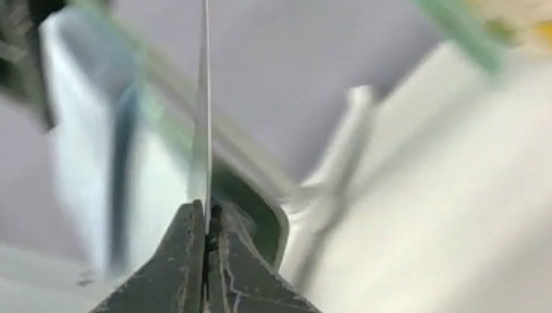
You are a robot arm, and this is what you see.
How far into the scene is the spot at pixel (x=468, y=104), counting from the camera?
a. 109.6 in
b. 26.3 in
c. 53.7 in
b.
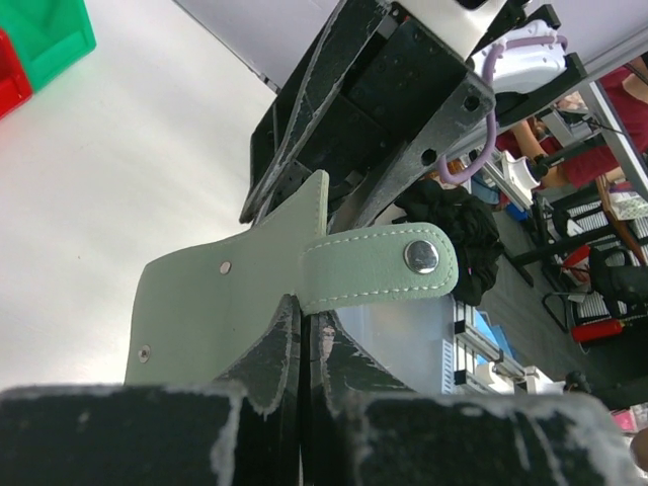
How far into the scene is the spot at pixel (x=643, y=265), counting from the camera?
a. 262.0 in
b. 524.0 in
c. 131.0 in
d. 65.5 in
c.
